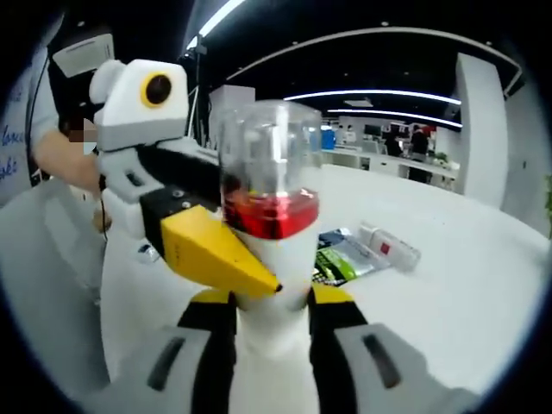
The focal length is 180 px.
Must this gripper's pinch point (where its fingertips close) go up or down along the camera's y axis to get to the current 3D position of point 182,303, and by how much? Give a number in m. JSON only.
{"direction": "down", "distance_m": 0.050}

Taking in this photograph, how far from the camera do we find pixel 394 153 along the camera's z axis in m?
3.037

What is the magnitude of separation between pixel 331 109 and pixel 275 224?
6005 millimetres

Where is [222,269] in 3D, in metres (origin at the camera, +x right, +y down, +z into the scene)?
(-0.019, 0.024, 0.062)

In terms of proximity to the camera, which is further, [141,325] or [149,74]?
[141,325]

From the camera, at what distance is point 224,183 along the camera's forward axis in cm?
7.0

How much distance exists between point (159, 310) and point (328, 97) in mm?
6087

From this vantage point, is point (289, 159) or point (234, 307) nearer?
point (289, 159)

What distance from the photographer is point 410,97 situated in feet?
10.666

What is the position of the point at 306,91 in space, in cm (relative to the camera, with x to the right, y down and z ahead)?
(97.0, -335.6, 453.4)

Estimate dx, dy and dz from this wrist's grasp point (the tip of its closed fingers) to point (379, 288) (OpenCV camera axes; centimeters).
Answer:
(11.2, 4.2, 4.2)

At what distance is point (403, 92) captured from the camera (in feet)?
9.412

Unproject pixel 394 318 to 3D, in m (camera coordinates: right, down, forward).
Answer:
(0.122, 0.114, 0.125)

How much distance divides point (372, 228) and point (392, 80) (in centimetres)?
450.3

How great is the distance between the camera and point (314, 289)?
0.315 ft

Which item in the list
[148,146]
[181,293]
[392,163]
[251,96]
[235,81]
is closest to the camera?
[148,146]

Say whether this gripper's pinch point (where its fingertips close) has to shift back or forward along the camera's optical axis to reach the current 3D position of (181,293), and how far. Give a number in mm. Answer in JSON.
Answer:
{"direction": "forward", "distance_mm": 42}

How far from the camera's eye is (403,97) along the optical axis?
11.256ft

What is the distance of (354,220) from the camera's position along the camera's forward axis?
0.345 meters

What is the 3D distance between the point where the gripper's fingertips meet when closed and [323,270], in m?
0.096

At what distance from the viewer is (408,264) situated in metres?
0.182

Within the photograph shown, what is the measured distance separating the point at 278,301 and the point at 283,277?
0.017m

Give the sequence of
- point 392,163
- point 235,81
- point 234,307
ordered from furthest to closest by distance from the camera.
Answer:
point 235,81, point 392,163, point 234,307

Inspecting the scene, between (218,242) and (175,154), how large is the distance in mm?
94

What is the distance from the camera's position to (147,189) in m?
0.072

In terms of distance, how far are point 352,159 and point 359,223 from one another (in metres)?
3.418

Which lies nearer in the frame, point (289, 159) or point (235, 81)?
point (289, 159)
